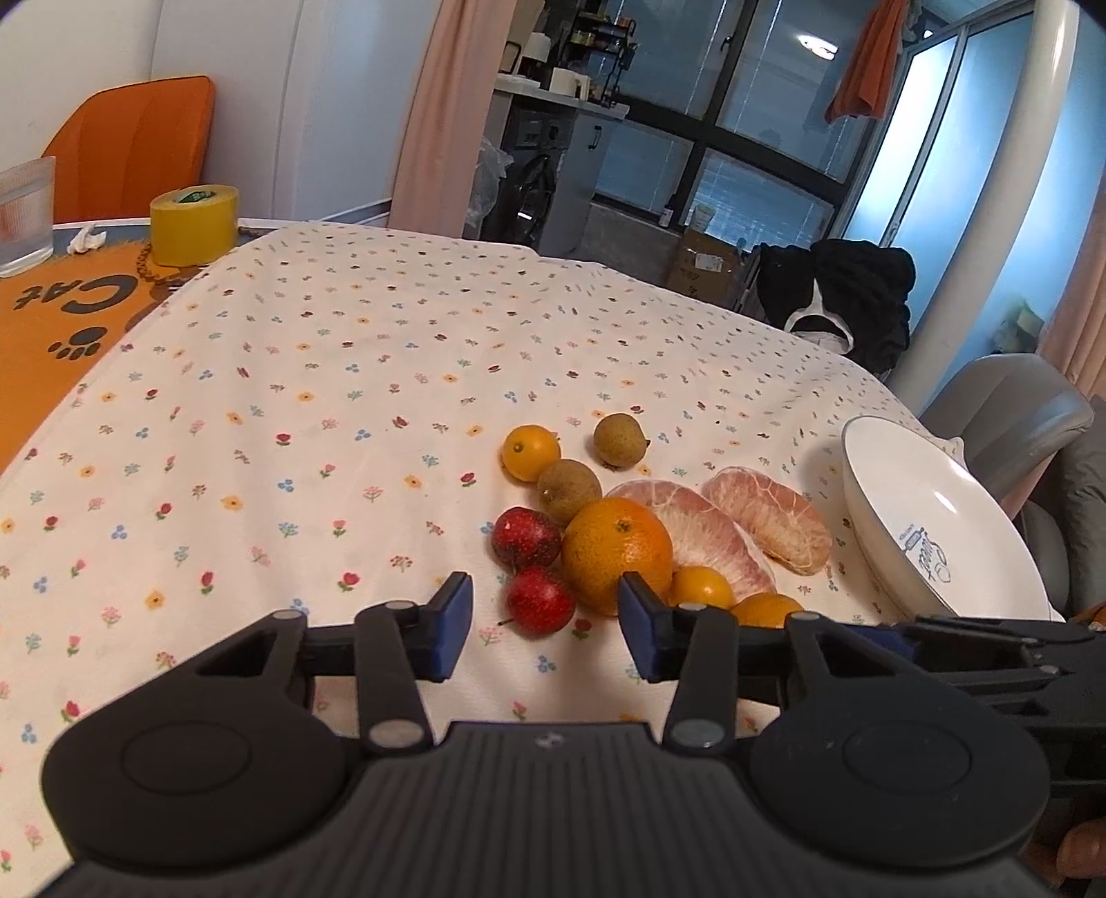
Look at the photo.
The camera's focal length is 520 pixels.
Lit by the same flash from equal distance, which of the yellow tape roll or the small yellow fruit at pixel (527, 450) would block more of the light?
The yellow tape roll

For which would a laser rangefinder at the camera measure a shorter light flight time: the small red fruit at pixel (524, 535) or the yellow tape roll?
The small red fruit

Turn the picture upside down. Is the brown-green fruit at pixel (620, 444) now to the right or left of the yellow tape roll?
Left

If both were equally far from the lens, would the small yellow fruit at pixel (527, 450) block less of the view behind it than the yellow tape roll?
Yes

If a lamp at the camera lit two equally pale objects, which would get more light, the yellow tape roll or the small red fruit at pixel (524, 535)?
The small red fruit

Should I tell a person facing the camera to turn to their left from the brown-green fruit at pixel (620, 444) to find the yellow tape roll?
No

